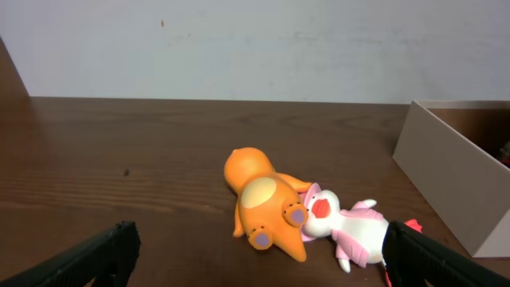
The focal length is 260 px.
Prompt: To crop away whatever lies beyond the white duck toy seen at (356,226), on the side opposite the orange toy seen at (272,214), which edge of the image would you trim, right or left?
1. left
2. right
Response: 2.

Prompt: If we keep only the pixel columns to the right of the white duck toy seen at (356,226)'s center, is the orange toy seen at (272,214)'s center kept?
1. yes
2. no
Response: 2.

